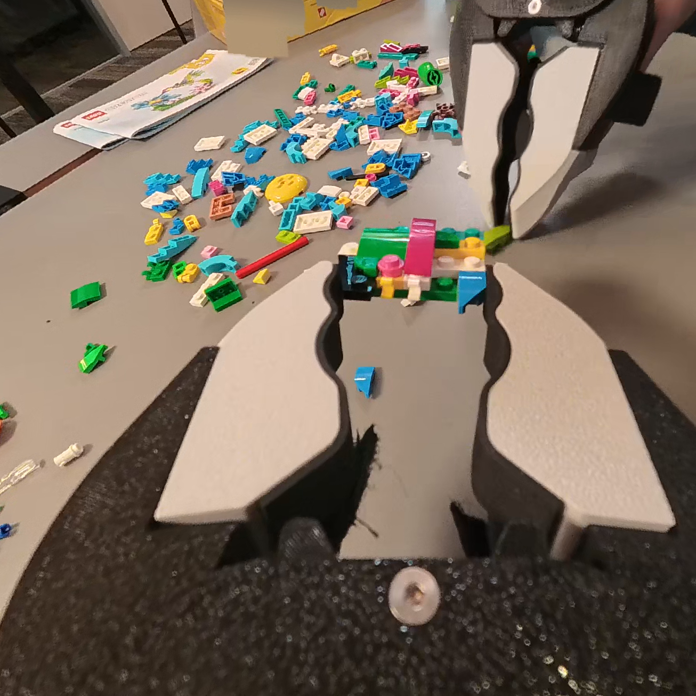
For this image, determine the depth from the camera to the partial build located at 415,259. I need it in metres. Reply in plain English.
From the lens, the partial build located at 415,259 is about 0.122 m away.
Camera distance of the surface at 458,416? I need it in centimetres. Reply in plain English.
Looking through the camera, the surface at 458,416 is about 17.5 cm away.
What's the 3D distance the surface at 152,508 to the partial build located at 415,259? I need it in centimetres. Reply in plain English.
The surface at 152,508 and the partial build located at 415,259 sit about 8.5 cm from each other.
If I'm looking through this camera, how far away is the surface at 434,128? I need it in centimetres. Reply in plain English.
The distance between the lens and the surface at 434,128 is 30.6 cm.
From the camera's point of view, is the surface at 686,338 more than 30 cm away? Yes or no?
No
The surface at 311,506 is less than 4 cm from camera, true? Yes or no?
No
